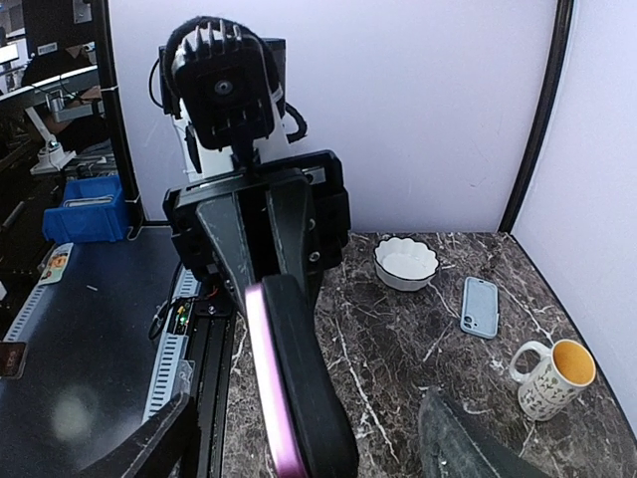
Edge to edge, the white bowl spans 13.0 cm.
The scene depth at the white bowl is 70.6 cm.
The estimated depth of the phone at pixel (481,318) from the camera is 60.2 cm.
